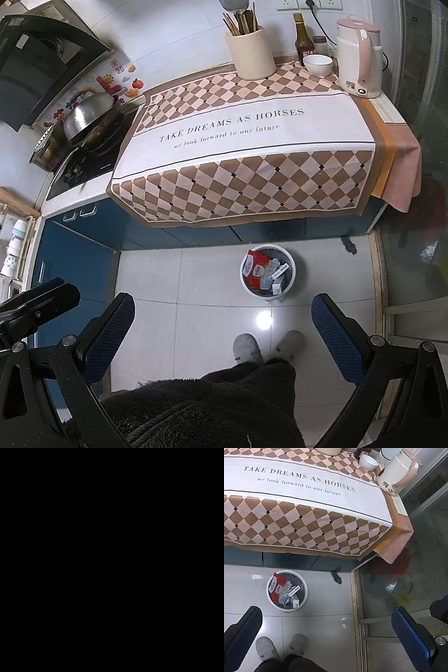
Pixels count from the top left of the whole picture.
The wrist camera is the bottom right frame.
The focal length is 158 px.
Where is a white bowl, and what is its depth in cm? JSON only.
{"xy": [368, 462], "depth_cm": 69.5}
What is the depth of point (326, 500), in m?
0.532
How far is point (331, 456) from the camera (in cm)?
69.2
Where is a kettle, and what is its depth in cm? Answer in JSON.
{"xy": [397, 476], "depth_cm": 60.9}
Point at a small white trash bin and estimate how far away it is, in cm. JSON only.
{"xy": [304, 592], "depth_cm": 89.4}
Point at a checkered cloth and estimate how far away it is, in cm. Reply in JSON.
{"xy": [299, 500], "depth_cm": 48.9}
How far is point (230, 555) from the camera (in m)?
0.798
